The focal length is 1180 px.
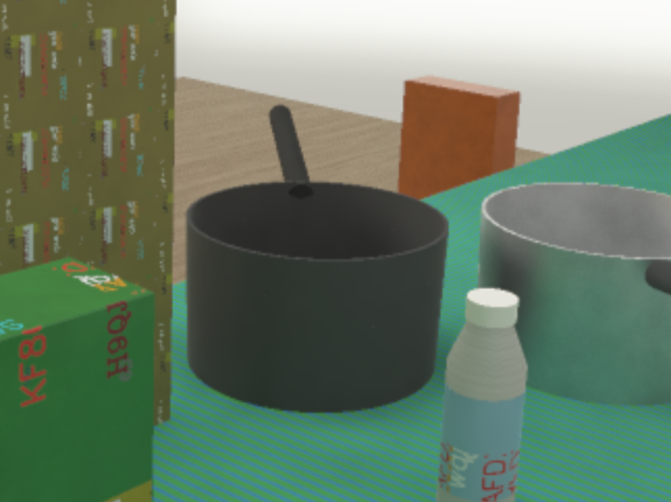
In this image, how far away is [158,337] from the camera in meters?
0.79

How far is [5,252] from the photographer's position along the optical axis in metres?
0.69

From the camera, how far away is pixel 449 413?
27.79 inches

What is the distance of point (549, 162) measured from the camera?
5.108 ft

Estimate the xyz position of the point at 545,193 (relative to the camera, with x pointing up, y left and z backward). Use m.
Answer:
(0.050, -0.182, -1.018)

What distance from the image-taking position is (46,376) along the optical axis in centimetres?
48.6

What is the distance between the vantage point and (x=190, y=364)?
0.90 m

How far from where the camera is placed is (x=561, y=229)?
1033 mm

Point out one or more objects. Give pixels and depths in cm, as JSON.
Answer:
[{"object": "pot", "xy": [620, 303], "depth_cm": 84.9}]

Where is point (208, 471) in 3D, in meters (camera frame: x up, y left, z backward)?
(-0.139, 0.080, -0.758)

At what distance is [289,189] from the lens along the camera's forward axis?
0.98m
